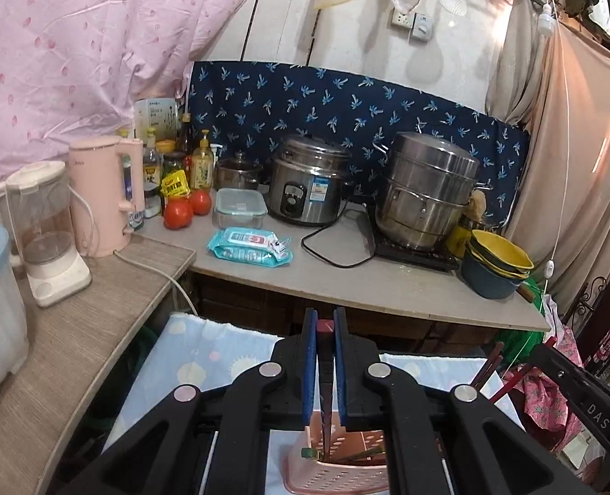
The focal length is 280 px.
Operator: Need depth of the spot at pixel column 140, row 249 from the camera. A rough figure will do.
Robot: 56 cm
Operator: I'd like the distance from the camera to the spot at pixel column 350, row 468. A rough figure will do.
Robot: 18 cm
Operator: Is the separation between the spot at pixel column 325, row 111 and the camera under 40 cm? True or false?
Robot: false
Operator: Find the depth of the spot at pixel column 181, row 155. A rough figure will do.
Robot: 84 cm
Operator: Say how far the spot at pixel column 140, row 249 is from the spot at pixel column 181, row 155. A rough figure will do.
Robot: 42 cm
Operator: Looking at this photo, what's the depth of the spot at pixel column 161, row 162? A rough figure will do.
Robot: 81 cm
